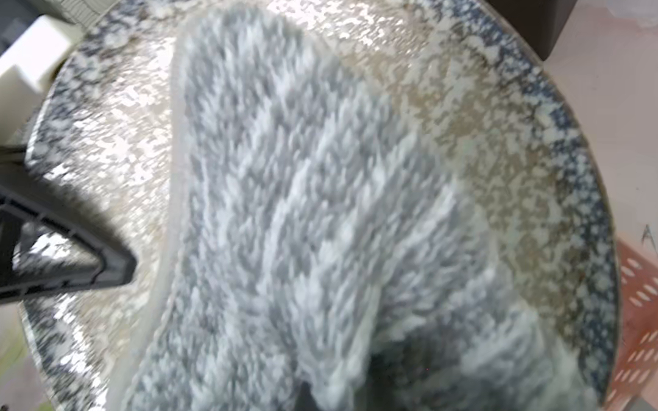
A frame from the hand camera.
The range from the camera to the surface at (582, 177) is 14.4 cm.
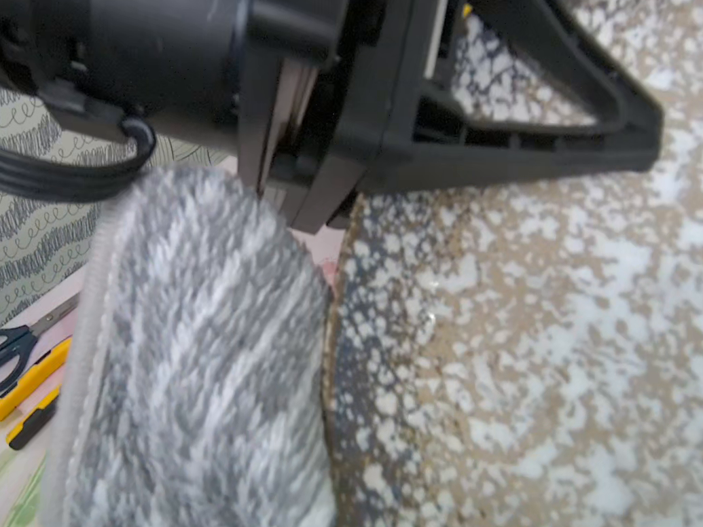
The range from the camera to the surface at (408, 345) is 10.4 cm.
